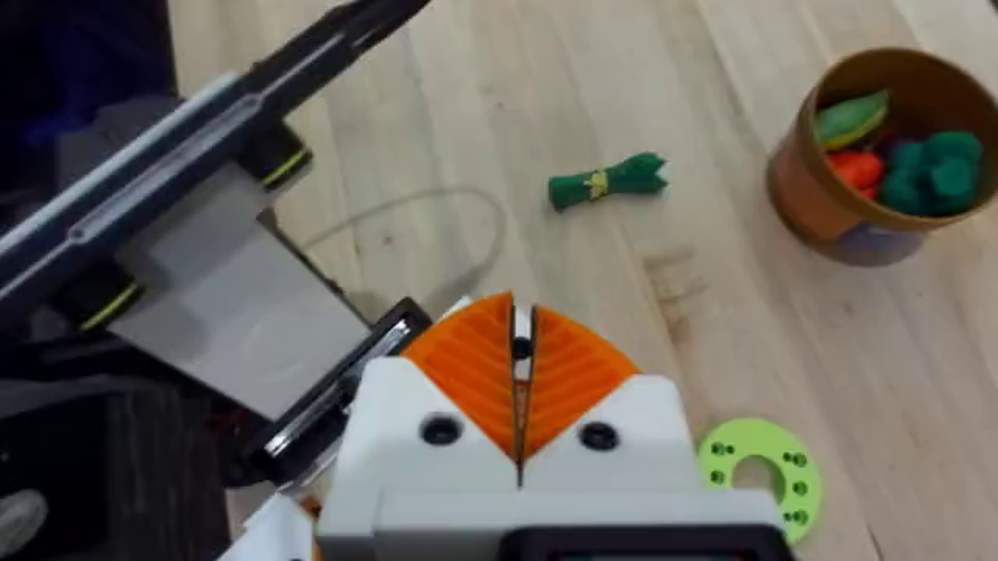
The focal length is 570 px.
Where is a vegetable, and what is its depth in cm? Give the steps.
Pixel: (608, 181)
Opposite edges: (548, 191), (658, 171)
Apparent size = √((658 - 548)² + (191 - 171)²) = 112 px
Real size ≈ 9.4 cm
Depth = focal length · real size / apparent size = 570 · 9.4 / 112 = 47.8 cm
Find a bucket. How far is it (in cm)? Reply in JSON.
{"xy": [874, 148], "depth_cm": 45.8}
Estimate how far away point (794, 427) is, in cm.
43.3
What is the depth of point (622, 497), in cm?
10.6
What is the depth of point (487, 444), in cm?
12.5
